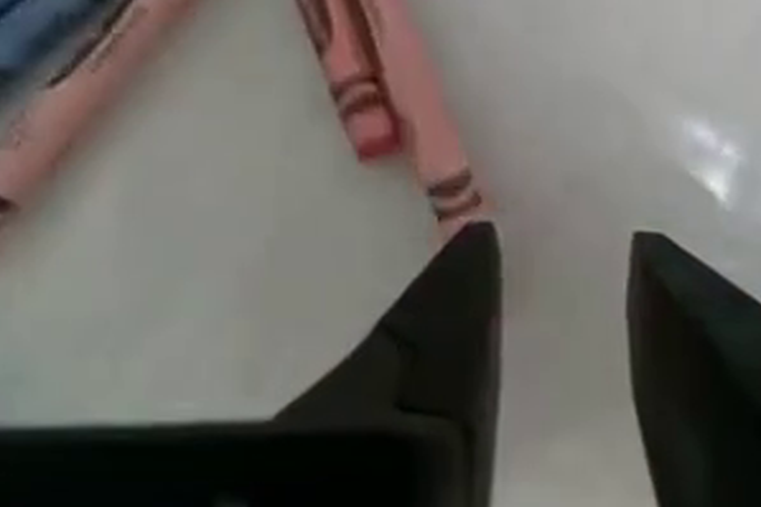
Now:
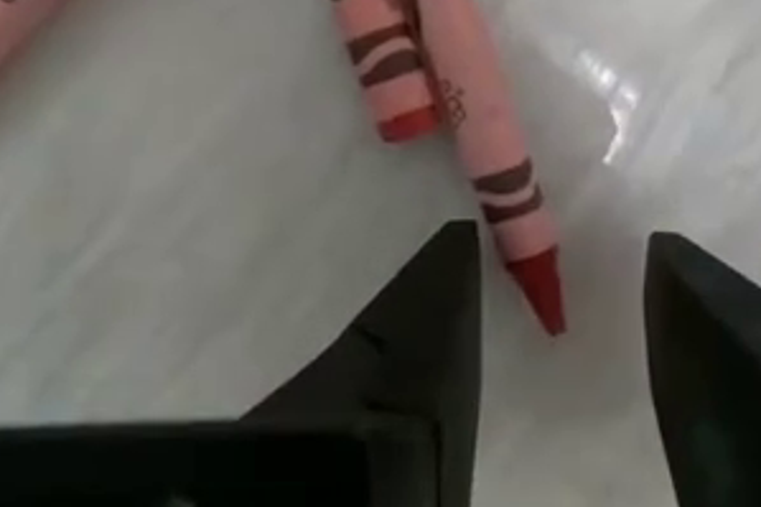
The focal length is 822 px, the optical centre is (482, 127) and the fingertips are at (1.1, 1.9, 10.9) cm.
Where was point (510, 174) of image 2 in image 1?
[453, 182]
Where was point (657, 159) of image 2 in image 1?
[573, 164]
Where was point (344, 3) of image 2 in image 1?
[326, 60]
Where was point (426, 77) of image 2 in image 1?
[387, 111]
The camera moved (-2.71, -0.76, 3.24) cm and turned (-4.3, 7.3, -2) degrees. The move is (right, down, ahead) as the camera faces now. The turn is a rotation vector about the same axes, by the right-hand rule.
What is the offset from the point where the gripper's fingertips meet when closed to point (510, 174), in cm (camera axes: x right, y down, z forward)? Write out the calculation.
In image 1: (453, 182)
Lens distortion: small
Without the rotation = (453, 182) rotated by (4.3, -7.3, 2) degrees = (346, 118)
Disparity in x = 346 - 510 = -164 px
Pixels from centre = 346 - 482 = -136 px
Depth = (focal length · move right - pixels from centre · move ahead) / disparity = (822 · (-2.71) - (-136) · 3.24) / (-164) = (-2227.62 - (-440.64)) / (-164) = -1786.98 / (-164) = 10.9 cm
Right of the camera = (x - centre x) · depth / focal length = (510 - 482) · 10.9 / 822 = 0.4 cm
Down from the camera = (y - centre y) · depth / focal length = (174 - 127) · 10.9 / 822 = 0.6 cm
Offset = (right, down, depth) - fingertips = (0.4, 0.6, 10.9) - (1.1, 1.9, 10.9) = (-0.7, -1.3, 0.0) cm
Between the fingers? maybe
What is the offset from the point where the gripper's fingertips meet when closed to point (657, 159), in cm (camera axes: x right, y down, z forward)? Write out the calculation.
In image 1: (573, 164)
Lens distortion: small
Without the rotation = (573, 164) rotated by (4.3, -7.3, 2) degrees = (468, 103)
Disparity in x = 468 - 657 = -189 px
Pixels from centre = 468 - 482 = -14 px
Depth = (focal length · move right - pixels from centre · move ahead) / disparity = (822 · (-2.71) - (-14) · 3.24) / (-189) = (-2227.62 - (-45.36)) / (-189) = -2182.26 / (-189) = 11.5 cm
Right of the camera = (x - centre x) · depth / focal length = (657 - 482) · 11.5 / 822 = 2.4 cm
Down from the camera = (y - centre y) · depth / focal length = (159 - 127) · 11.5 / 822 = 0.4 cm
Offset = (right, down, depth) - fingertips = (2.4, 0.4, 11.5) - (1.1, 1.9, 10.9) = (1.3, -1.5, 0.6) cm
Between the fingers? maybe
